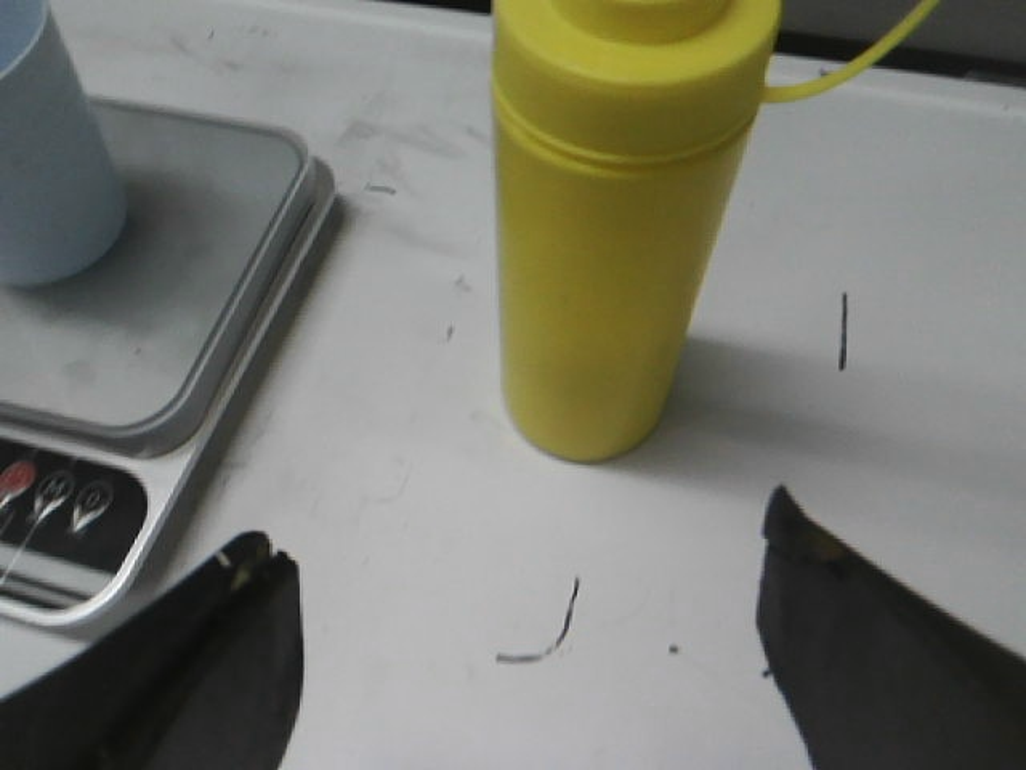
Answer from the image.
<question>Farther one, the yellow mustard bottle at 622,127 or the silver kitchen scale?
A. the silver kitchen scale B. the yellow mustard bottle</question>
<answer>A.</answer>
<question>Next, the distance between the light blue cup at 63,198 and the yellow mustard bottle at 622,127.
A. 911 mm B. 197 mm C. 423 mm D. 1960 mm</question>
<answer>B.</answer>
